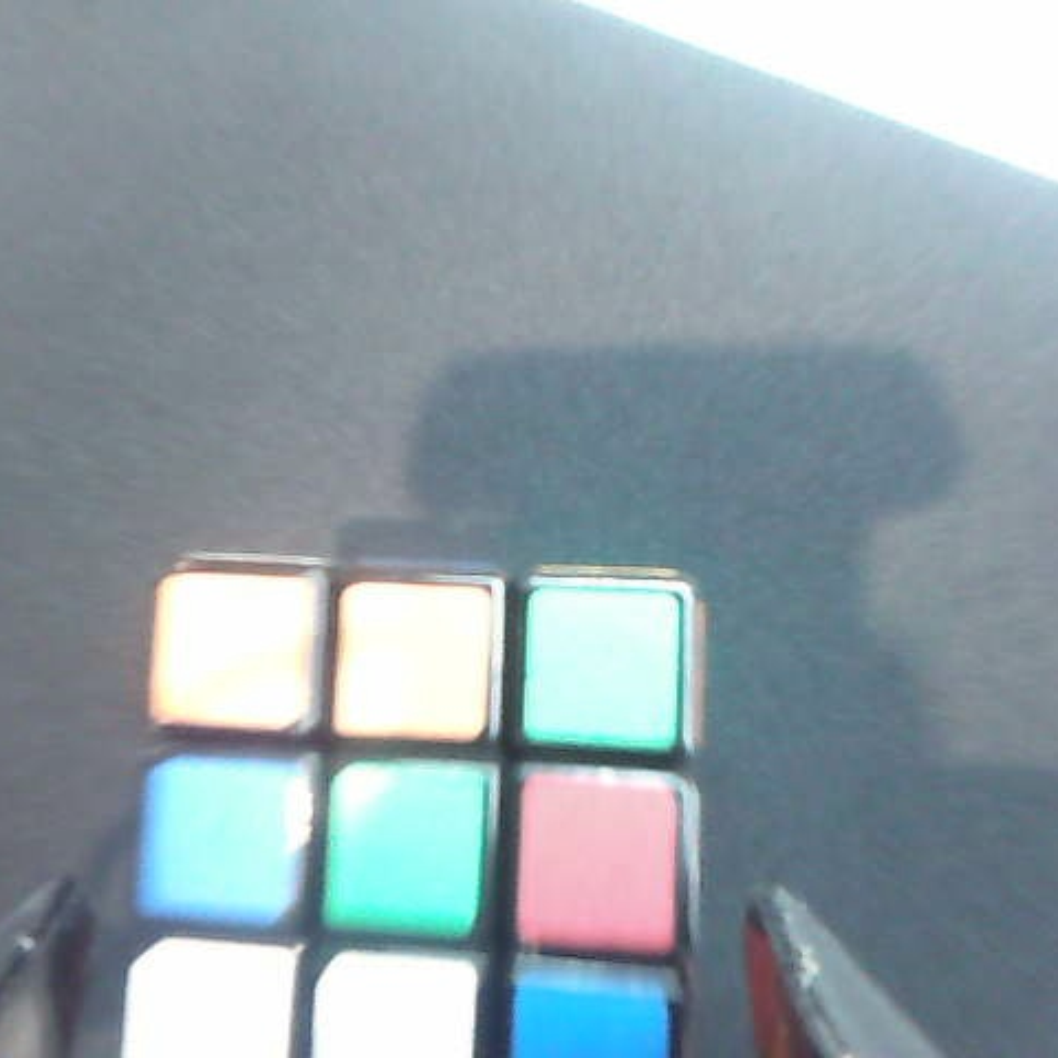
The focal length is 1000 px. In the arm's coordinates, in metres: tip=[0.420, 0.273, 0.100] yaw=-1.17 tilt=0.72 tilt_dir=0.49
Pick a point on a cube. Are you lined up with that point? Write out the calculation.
Cube: at (422, 752)
Going straight down, the gripper lands at: (433, 906)
Error right in the image ≈ -0.001 m
Error up in the image ≈ 0.015 m
Image right, in the arm's axes = (cos(yaw), sin(yaw)) = (cos(-1.17), sin(-1.17)) = (0.390, -0.921)
Image up, in the arm's axes = (-sin(yaw), cos(yaw)) = (0.921, 0.390)
Move = error right · image right + error up · image up = -0.001 · (0.390, -0.921) + 0.015 · (0.921, 0.390) = (0.013, 0.007) m
New position = tip + move = (0.420, 0.273) + (0.013, 0.007) = (0.433, 0.280) m
Length of the move = √(0.013² + 0.007²) = 0.015 m
Lined up (within 0.02 m)? 0.015 < 0.02, so yes
